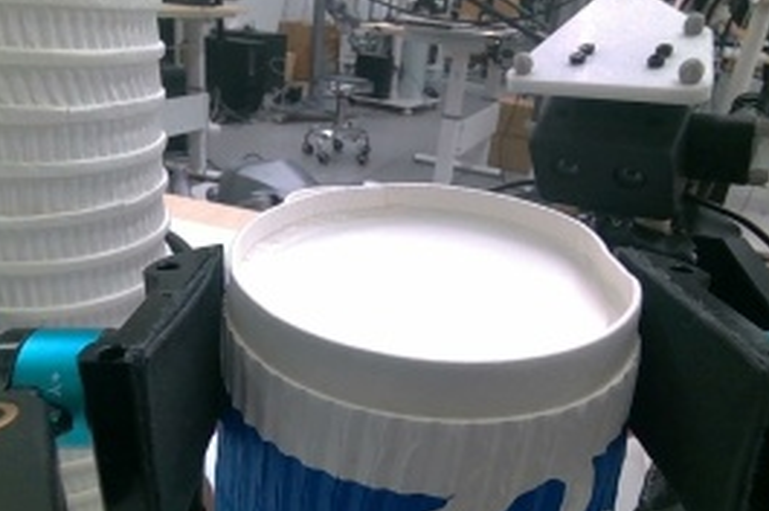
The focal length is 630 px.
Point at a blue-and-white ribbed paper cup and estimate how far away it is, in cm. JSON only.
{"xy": [451, 370], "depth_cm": 7.0}
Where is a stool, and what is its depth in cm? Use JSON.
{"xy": [332, 135], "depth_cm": 345.8}
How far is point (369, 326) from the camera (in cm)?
8.2
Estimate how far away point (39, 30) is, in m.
0.154
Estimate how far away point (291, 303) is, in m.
0.086
